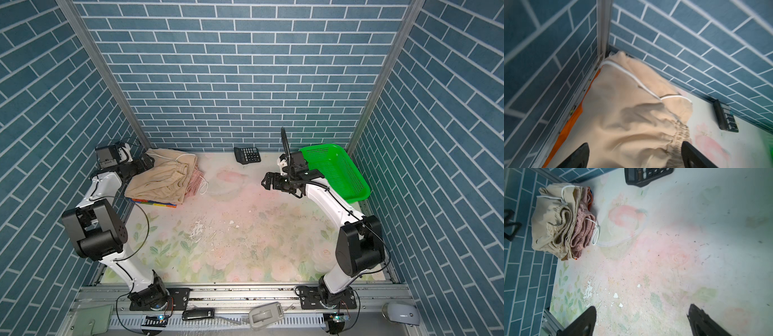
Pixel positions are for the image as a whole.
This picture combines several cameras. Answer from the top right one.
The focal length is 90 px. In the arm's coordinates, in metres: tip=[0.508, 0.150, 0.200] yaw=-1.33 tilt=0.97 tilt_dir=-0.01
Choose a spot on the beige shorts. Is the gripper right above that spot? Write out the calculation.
Beige shorts: at (627, 116)
Where the gripper would land: (615, 143)
Gap right in the image ≈ 0.019 m
Gap up in the image ≈ 0.048 m
Image right, in the arm's axes = (cos(yaw), sin(yaw)) = (cos(-1.33), sin(-1.33)) = (0.238, -0.971)
Image up, in the arm's axes = (-sin(yaw), cos(yaw)) = (0.971, 0.238)
Move = gap right · image right + gap up · image up = 0.019 · (0.238, -0.971) + 0.048 · (0.971, 0.238) = (0.051, -0.007) m
New position = tip + move = (0.508, 0.150) + (0.051, -0.007) = (0.559, 0.143) m
Length of the move = √(0.051² + (-0.007)²) = 0.051 m
Lined up (within 0.02 m)? 0.051 ≥ 0.02, so no
